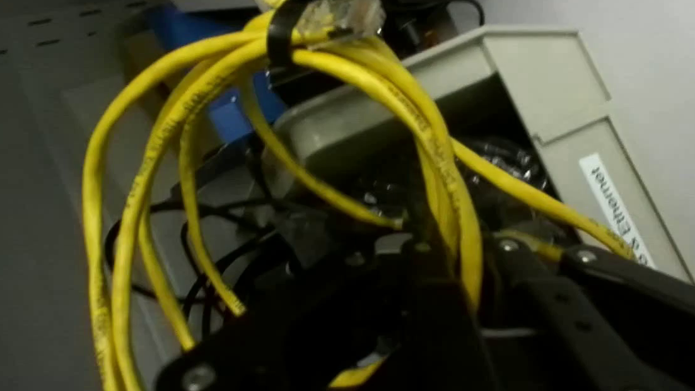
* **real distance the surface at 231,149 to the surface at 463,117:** 18.7 cm.
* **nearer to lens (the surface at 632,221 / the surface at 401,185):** The surface at 632,221.
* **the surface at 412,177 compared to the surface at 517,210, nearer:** The surface at 517,210.
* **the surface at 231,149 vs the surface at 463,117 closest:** The surface at 463,117.
